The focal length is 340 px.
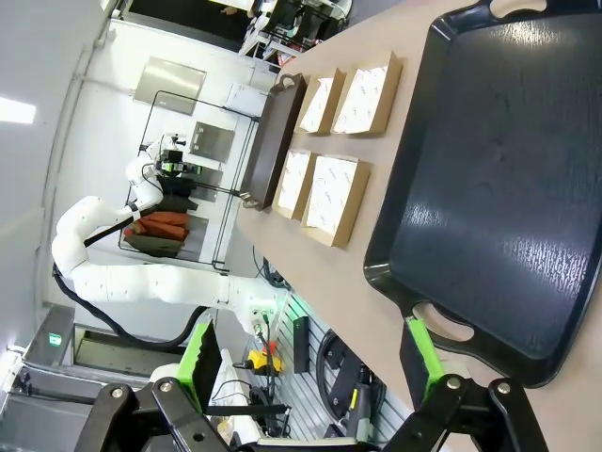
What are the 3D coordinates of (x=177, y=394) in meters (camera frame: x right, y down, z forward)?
(-0.038, 0.048, 0.091)

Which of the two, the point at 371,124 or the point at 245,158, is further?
the point at 245,158

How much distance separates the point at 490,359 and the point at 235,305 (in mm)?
863

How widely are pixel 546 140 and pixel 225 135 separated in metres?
4.159

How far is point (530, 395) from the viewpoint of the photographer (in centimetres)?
22.8

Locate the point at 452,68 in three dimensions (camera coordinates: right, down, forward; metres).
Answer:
(0.198, -0.217, 0.380)

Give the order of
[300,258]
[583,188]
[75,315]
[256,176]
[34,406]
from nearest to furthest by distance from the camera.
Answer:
1. [583,188]
2. [300,258]
3. [256,176]
4. [34,406]
5. [75,315]

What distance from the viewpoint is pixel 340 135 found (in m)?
0.634

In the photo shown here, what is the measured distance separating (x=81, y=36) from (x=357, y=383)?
3948 mm

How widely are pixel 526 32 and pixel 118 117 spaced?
4.183 metres

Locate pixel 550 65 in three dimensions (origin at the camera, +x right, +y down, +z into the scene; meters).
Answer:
(0.253, -0.171, 0.250)

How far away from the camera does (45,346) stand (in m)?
3.019

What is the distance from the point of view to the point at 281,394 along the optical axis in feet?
3.037

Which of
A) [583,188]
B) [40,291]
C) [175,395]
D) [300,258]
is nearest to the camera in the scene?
[175,395]

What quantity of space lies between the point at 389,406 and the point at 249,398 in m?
0.609

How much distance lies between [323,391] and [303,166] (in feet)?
1.695

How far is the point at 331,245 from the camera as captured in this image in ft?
1.759

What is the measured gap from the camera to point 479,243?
31.5 cm

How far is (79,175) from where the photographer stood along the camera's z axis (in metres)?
3.468

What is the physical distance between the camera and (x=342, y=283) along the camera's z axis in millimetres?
530

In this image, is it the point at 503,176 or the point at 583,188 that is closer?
the point at 583,188

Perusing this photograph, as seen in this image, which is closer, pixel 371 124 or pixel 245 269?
pixel 371 124

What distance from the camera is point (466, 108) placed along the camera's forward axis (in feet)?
1.163
